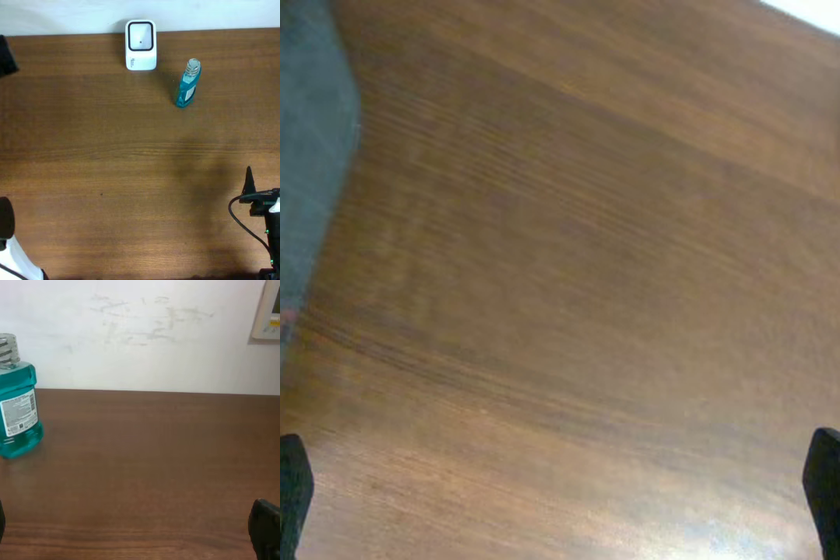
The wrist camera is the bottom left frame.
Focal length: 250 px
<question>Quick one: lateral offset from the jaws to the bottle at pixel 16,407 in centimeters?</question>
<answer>left: 15.7 centimeters</answer>
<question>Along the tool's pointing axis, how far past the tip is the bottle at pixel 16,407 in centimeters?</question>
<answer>25.8 centimeters</answer>
